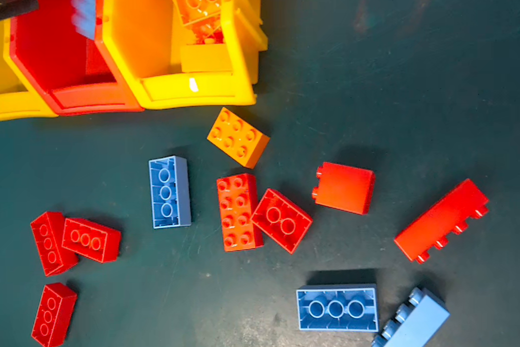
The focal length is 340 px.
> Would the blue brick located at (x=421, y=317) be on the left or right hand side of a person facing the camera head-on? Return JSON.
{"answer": "left"}
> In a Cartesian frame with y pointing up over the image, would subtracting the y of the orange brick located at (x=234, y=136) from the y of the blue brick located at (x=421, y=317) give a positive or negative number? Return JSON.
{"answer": "negative"}
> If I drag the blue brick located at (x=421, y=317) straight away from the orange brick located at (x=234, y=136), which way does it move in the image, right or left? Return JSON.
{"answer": "right"}
